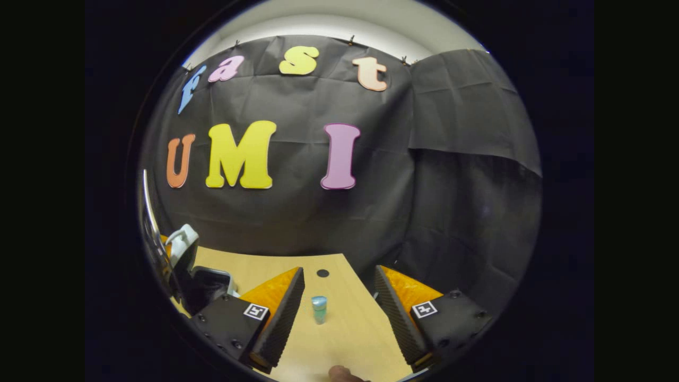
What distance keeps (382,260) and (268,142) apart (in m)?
0.962

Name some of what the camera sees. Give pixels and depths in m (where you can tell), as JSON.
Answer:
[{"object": "small teal-capped bottle", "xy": [319, 309], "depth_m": 0.391}, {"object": "wooden counter", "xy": [350, 339]}]

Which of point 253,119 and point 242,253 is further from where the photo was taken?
point 242,253

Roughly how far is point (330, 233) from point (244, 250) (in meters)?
0.442

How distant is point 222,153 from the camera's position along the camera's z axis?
0.608m

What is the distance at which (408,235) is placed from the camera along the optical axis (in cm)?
99.6

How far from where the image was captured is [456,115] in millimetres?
597

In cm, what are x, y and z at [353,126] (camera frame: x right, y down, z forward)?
(8.0, -42.4, 72.1)

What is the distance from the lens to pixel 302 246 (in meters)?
0.817

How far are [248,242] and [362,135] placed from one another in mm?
787

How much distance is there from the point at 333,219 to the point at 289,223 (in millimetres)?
204

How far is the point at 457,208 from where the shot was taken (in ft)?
2.340

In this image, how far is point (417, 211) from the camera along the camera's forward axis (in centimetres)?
94.1

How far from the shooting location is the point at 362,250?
0.933 metres

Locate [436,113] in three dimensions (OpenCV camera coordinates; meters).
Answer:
(0.550, -0.578, 0.705)

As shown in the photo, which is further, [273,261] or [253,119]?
[273,261]

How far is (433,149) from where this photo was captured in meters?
0.777

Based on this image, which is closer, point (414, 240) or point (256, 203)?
point (256, 203)
